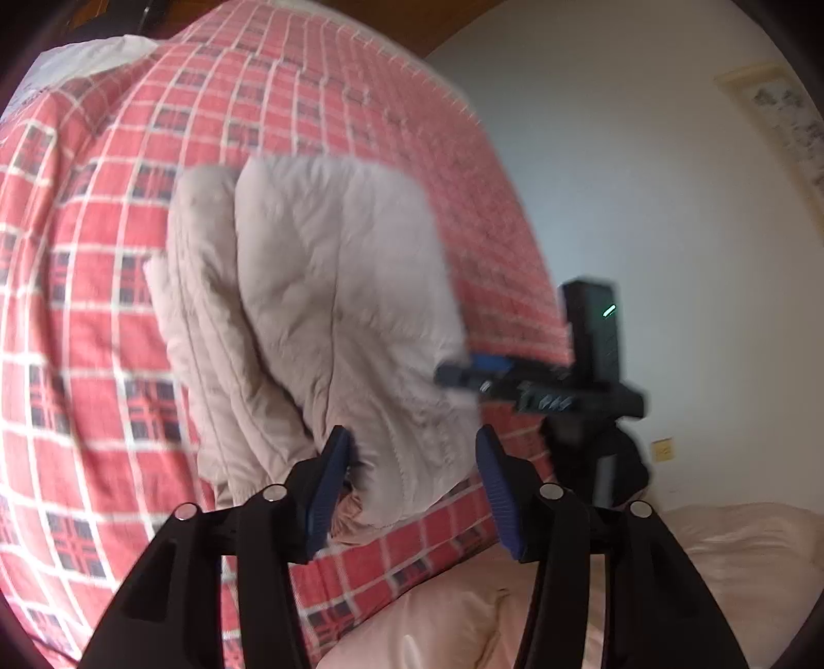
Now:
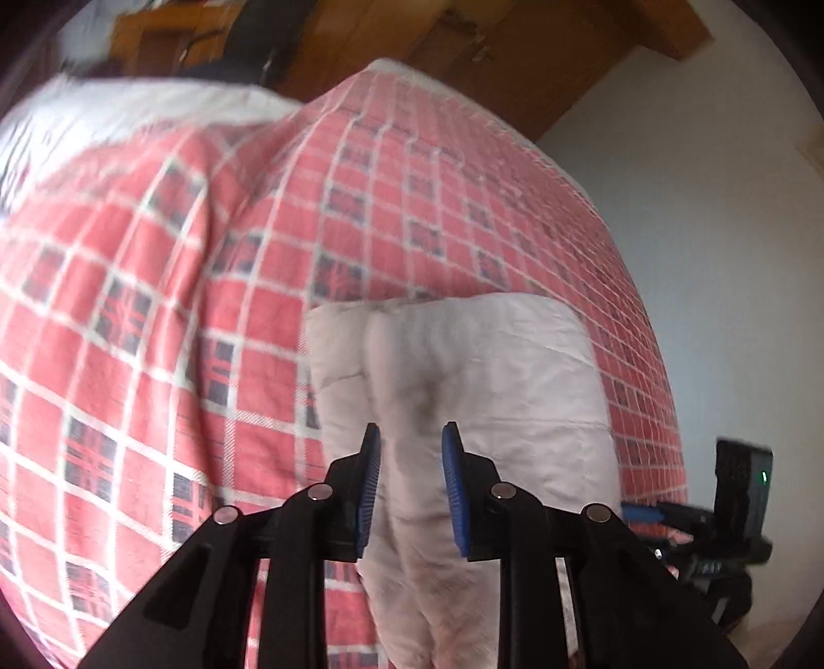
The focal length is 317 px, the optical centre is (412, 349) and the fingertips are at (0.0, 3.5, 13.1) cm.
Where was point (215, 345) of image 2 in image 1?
[57, 256]
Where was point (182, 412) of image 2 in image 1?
[32, 313]
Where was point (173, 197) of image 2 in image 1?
[31, 153]
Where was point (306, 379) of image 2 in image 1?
[121, 265]
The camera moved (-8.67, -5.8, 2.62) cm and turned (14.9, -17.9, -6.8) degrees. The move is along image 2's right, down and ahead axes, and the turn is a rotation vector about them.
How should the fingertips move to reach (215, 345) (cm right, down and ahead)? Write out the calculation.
Match in image 1: (57, 256)
Lens distortion: too large to triangulate
Depth ≈ 18.9 cm
Right of the camera ≈ -13.7 cm
Down from the camera ≈ -0.3 cm
From the fingertips = (right, down, depth) - fingertips = (-13.7, -0.3, 18.9) - (0.0, 3.5, 13.1) = (-13.7, -3.8, 5.8) cm
Is that point where the fingertips would close? no
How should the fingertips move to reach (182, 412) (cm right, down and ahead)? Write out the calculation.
Match in image 1: (32, 313)
Lens distortion: too large to triangulate
Depth ≈ 14.9 cm
Right of the camera ≈ -13.7 cm
Down from the camera ≈ 3.8 cm
From the fingertips = (right, down, depth) - fingertips = (-13.7, 3.8, 14.9) - (0.0, 3.5, 13.1) = (-13.7, 0.3, 1.8) cm
Is that point where the fingertips would close? no
